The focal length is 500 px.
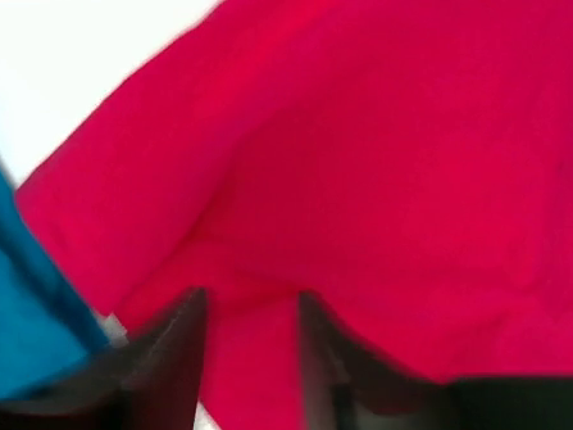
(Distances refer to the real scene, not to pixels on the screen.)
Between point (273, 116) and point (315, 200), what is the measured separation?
4.7 centimetres

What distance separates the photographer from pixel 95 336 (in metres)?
0.244

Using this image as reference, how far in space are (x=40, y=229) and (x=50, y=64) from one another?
82 millimetres

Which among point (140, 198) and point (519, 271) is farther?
point (519, 271)

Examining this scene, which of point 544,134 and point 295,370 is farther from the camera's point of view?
point 544,134

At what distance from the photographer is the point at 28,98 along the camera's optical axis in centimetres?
24.7

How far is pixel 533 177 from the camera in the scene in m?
0.266

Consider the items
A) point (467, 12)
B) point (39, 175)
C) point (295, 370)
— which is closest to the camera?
point (295, 370)

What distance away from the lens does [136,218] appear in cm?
24.0

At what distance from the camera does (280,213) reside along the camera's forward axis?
0.253 meters

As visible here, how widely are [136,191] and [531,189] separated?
0.662 feet

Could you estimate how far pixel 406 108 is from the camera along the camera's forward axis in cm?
25.7

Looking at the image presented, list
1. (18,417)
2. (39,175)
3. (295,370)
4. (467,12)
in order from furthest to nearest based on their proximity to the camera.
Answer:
(467,12) > (39,175) > (295,370) > (18,417)

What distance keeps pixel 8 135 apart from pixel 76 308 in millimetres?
93

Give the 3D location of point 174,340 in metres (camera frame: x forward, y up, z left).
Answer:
(0.100, -0.026, 0.023)

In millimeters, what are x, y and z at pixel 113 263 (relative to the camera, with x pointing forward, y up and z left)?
(239, -24, 84)

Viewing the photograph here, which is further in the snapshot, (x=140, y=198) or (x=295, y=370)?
(x=140, y=198)

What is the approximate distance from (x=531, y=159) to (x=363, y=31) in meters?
0.110

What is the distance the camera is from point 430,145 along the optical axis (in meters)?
0.260

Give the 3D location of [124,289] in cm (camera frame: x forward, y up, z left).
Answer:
(24.2, -3.7, 7.9)

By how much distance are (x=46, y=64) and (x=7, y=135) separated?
1.59 inches

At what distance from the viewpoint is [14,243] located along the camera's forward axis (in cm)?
23.4

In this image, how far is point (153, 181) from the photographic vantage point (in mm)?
240
